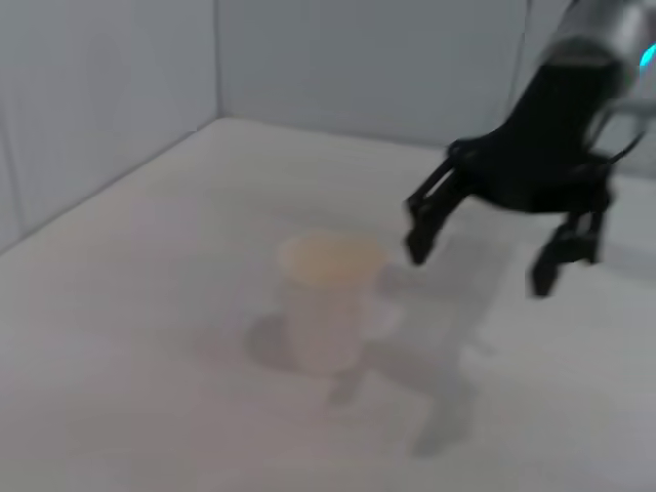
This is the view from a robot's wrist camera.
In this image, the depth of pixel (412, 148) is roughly 32.0 inches.
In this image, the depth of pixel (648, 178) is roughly 29.8 inches.
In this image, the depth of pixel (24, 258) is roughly 21.0 inches.
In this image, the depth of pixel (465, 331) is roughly 18.9 inches.
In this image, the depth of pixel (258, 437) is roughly 14.8 inches.
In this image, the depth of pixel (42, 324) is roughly 18.1 inches.
